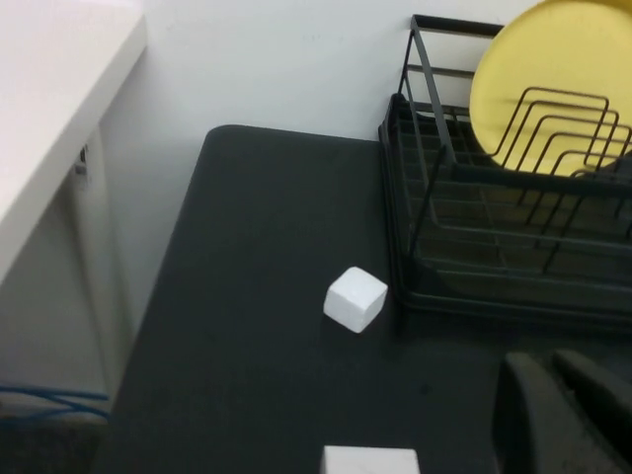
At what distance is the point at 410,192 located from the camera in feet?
1.849

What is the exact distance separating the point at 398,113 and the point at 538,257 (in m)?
0.232

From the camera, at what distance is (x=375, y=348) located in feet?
1.463

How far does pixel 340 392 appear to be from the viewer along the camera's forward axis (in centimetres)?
41.1

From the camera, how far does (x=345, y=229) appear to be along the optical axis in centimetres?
55.4

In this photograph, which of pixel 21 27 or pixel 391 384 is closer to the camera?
pixel 391 384

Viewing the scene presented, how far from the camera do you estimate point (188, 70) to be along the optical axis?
66.0cm

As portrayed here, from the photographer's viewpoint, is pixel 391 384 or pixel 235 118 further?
pixel 235 118

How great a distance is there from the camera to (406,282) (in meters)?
0.483

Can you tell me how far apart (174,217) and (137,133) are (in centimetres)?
12.8

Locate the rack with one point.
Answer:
(434, 129)

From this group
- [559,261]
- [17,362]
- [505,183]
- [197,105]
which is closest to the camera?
[505,183]

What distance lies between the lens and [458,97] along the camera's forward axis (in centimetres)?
71.1

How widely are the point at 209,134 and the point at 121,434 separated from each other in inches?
14.82

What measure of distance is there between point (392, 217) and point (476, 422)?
214 mm

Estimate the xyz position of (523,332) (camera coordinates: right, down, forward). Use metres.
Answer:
(0.167, 0.069, 0.475)

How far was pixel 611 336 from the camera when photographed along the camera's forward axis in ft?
1.580

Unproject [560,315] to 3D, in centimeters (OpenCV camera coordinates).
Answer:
(19.9, 5.6, 48.3)
